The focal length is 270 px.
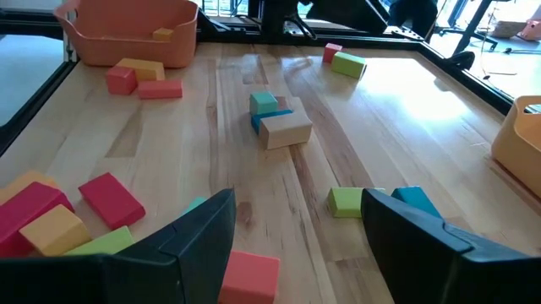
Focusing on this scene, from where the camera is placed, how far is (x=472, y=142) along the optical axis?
409mm

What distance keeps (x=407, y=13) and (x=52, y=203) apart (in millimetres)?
3111

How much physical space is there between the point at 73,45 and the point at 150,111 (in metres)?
0.192

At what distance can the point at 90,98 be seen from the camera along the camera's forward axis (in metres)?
0.384

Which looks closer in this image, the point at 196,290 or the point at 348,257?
the point at 196,290

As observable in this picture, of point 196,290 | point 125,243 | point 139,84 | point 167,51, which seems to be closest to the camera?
point 196,290

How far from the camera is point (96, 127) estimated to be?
13.43 inches

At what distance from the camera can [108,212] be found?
23.9 cm

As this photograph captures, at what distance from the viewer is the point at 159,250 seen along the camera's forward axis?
6.1 centimetres

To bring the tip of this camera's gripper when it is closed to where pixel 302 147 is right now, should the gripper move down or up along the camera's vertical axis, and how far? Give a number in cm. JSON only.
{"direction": "up", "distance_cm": 2.5}

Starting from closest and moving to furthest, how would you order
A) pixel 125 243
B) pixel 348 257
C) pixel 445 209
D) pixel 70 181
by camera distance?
pixel 125 243 → pixel 348 257 → pixel 70 181 → pixel 445 209

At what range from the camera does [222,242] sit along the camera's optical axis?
8.9 cm

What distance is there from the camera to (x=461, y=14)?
341.9 cm

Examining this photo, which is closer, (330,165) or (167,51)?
(330,165)

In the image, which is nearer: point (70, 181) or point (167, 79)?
point (70, 181)

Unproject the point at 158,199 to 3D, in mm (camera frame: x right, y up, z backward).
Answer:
(-116, -46, -271)

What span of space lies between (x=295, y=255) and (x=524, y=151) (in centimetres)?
31.1

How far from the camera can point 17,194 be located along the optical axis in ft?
0.726

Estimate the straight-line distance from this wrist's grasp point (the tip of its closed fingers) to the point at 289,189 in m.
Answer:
0.192

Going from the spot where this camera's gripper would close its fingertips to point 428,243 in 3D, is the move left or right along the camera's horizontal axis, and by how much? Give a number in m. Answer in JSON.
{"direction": "right", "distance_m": 0.026}

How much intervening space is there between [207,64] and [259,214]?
337mm

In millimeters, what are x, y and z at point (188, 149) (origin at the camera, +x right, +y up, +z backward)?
(-105, 3, -328)

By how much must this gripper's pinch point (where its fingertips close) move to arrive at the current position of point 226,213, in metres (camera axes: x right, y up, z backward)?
(-0.027, -0.001, 0.019)

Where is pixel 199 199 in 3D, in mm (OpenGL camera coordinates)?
(-72, -44, -259)

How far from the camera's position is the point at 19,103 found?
35.9 centimetres

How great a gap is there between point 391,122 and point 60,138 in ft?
1.455

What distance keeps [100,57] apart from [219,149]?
0.903ft
